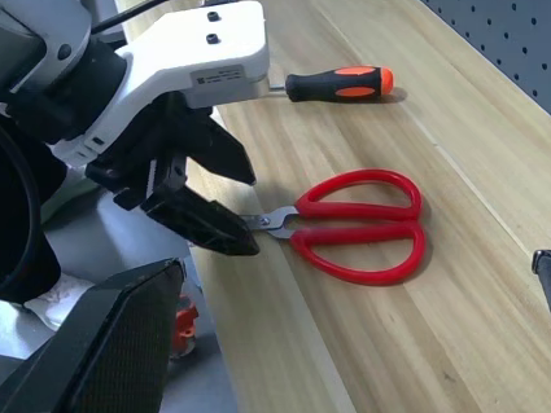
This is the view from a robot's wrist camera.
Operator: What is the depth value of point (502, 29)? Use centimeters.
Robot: 41.1cm
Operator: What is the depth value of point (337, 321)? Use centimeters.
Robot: 28.4cm
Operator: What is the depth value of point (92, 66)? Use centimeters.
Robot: 23.3cm
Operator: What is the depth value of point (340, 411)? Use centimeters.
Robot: 25.0cm
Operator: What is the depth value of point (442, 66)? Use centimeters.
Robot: 44.1cm
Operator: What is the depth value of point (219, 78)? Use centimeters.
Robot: 23.1cm
